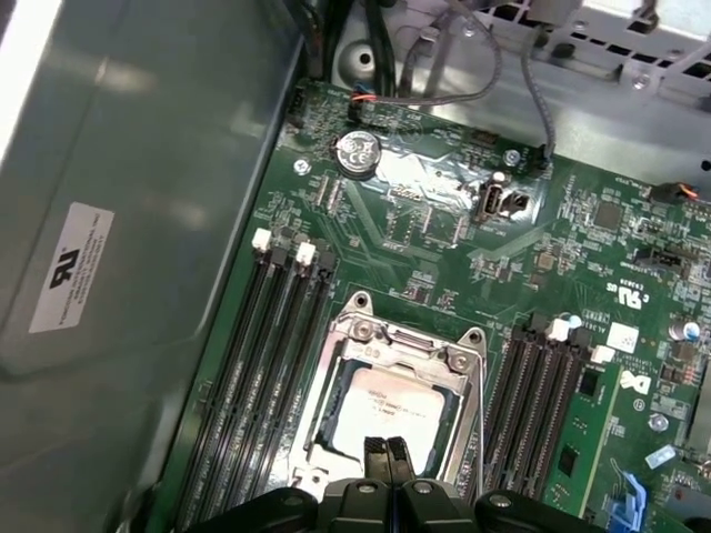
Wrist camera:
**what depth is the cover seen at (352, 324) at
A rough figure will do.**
roughly 20 cm

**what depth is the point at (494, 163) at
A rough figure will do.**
roughly 21 cm

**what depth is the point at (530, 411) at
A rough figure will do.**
roughly 20 cm

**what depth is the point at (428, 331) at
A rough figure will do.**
roughly 20 cm

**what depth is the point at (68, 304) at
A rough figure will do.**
roughly 10 cm

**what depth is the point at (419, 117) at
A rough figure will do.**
roughly 21 cm

